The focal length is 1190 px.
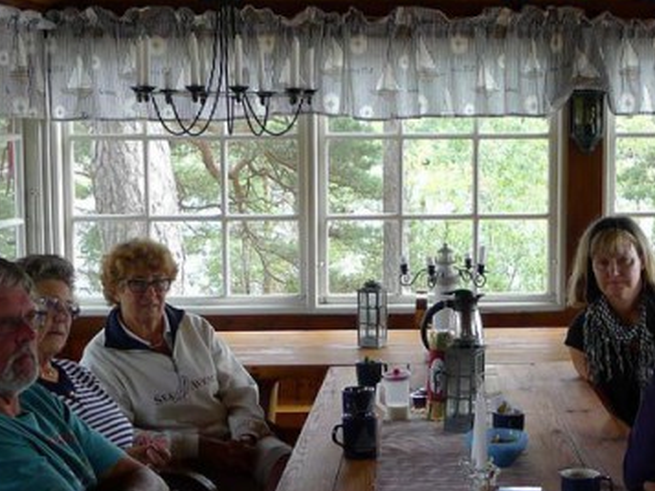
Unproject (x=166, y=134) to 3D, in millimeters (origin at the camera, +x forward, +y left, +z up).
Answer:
(5464, 702, 491)

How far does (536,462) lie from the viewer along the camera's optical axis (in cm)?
259

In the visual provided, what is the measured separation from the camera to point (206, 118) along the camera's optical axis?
5299 mm

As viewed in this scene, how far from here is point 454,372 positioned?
9.71 feet

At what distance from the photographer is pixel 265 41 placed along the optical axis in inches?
201

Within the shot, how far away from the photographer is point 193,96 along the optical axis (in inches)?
193

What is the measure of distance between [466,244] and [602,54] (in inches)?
41.4

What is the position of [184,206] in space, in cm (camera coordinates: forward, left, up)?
(551, 63, 18)

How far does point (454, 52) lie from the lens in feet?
16.6

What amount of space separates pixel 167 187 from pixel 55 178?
48 centimetres

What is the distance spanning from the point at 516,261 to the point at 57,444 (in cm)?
322

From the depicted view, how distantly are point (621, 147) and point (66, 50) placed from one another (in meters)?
2.43

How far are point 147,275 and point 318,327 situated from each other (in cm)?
185

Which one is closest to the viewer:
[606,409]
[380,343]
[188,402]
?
[606,409]

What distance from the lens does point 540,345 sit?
478 cm

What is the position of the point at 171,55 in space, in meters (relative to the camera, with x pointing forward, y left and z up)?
(5.13, 0.64, 0.79)

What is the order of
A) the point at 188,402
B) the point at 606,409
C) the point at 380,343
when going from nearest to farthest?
the point at 606,409, the point at 188,402, the point at 380,343

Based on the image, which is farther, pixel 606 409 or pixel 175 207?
pixel 175 207

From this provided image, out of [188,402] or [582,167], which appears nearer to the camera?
[188,402]

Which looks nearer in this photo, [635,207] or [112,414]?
[112,414]

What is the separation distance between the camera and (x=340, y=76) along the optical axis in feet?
16.7

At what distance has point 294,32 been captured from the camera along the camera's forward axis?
5.09 metres

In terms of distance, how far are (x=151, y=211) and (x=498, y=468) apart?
3274 millimetres
